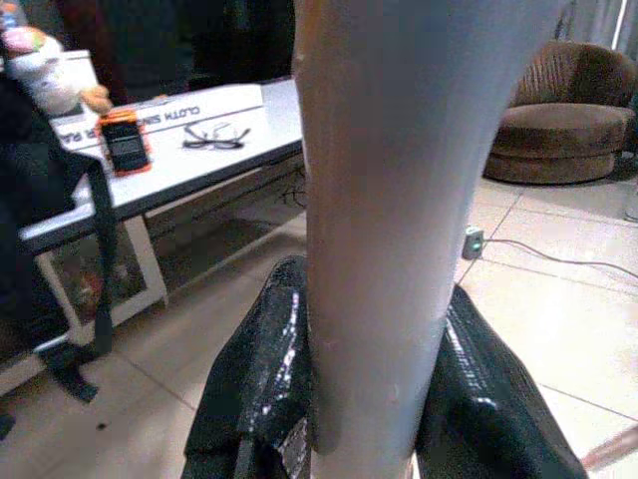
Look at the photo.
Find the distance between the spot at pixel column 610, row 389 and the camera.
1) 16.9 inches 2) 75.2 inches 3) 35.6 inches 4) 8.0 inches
3
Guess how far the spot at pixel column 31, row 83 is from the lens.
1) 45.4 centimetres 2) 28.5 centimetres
1
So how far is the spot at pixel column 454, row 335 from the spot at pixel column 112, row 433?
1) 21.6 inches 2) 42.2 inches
2
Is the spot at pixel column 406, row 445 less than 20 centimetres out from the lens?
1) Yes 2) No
1
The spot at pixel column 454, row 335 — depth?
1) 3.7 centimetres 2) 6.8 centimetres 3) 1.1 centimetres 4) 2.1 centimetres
2
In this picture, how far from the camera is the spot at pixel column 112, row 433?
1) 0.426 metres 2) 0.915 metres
2
